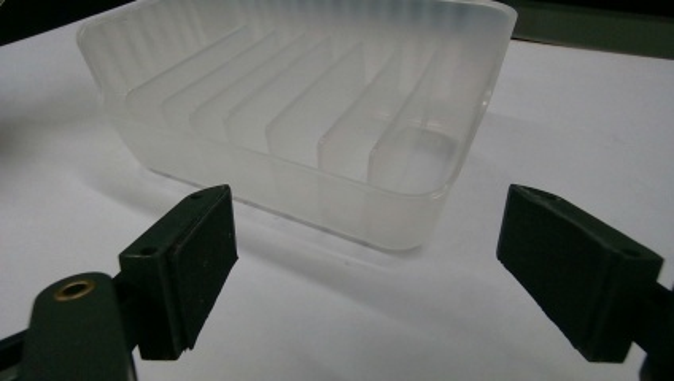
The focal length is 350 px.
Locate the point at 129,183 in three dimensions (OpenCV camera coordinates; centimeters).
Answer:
(-14.5, -0.5, 24.1)

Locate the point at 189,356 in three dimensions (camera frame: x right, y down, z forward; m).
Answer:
(-0.067, 0.076, 0.156)

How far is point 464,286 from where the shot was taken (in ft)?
0.577

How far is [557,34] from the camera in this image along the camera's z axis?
150.3 centimetres

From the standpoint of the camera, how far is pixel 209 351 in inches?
6.19

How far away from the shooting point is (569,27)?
57.99 inches

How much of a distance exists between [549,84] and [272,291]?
310mm

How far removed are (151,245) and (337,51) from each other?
0.229 meters

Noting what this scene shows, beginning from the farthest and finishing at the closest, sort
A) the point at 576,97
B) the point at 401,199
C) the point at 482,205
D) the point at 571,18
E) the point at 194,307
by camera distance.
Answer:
the point at 571,18 > the point at 576,97 > the point at 482,205 > the point at 401,199 > the point at 194,307

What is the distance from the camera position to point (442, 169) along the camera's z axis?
0.238m

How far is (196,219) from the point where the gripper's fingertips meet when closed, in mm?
54

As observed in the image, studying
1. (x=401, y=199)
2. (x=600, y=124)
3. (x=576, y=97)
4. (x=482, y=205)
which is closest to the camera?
(x=401, y=199)

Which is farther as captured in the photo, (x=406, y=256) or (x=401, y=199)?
(x=406, y=256)

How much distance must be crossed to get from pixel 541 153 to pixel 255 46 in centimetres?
22.1

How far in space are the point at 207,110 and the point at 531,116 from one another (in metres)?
0.251

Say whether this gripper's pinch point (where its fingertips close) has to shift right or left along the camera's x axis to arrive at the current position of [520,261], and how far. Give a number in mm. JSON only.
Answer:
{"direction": "right", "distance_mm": 40}

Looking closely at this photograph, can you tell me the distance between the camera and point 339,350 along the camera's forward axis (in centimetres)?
15.6

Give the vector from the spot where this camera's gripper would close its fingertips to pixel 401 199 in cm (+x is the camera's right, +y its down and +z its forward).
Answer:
(2.0, -0.3, 3.9)

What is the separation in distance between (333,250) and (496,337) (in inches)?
3.58

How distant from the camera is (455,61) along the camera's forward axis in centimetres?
23.4

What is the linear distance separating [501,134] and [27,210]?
1.113ft

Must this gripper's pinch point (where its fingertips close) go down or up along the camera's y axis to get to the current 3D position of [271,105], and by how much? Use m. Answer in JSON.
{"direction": "up", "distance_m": 0.058}

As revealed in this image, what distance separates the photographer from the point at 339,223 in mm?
185

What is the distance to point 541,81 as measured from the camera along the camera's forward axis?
1.068 feet

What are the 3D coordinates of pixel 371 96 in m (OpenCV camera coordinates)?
(0.021, -0.056, 0.205)

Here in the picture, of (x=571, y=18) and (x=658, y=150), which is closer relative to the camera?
(x=658, y=150)
